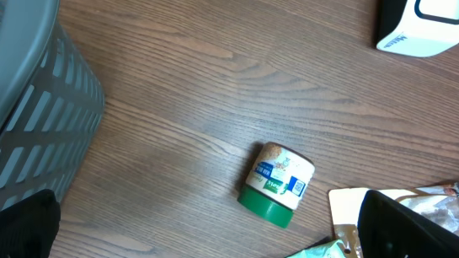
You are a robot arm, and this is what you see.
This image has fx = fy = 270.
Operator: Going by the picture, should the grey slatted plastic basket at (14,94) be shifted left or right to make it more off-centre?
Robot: Left.
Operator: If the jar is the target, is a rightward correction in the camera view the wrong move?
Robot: No.
